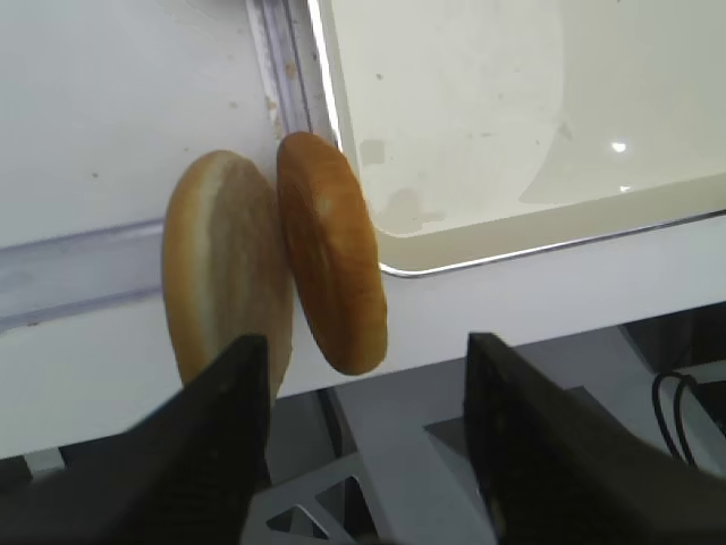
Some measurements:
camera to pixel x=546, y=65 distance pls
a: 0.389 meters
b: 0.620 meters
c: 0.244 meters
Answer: c
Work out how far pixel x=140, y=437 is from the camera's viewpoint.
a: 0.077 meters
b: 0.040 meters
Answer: a
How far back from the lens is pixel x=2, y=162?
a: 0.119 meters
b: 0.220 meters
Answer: b
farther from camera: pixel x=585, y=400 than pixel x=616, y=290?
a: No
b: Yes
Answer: b
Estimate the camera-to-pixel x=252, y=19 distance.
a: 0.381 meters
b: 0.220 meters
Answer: b
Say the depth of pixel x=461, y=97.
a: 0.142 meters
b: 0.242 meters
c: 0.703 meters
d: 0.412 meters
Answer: b
